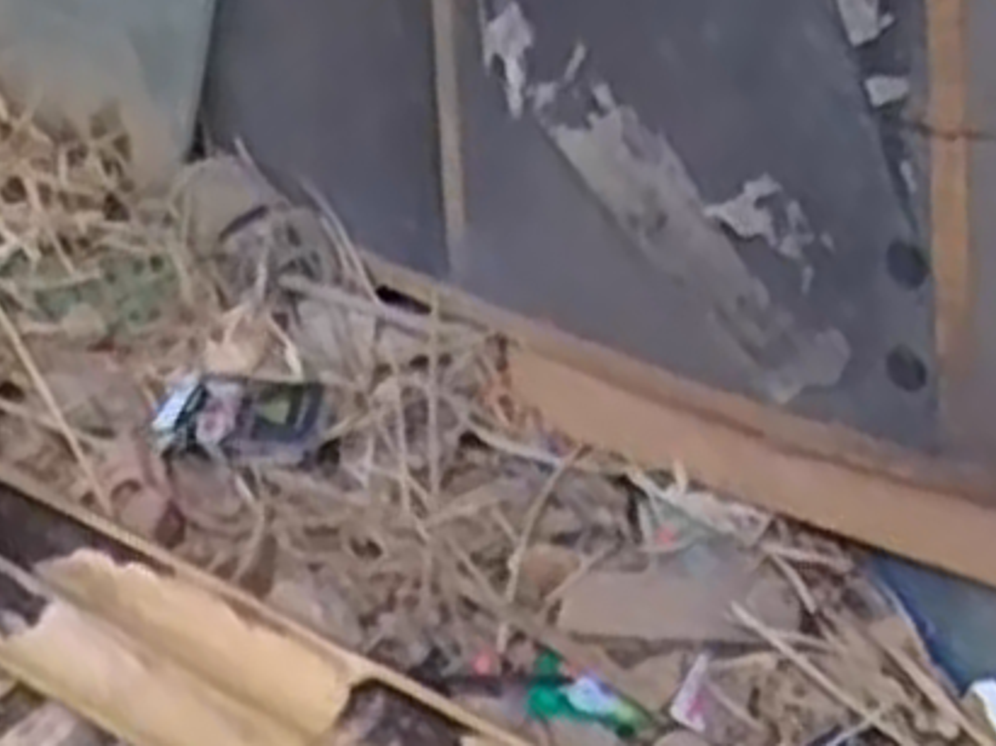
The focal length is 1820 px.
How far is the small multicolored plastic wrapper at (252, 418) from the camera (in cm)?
116.5
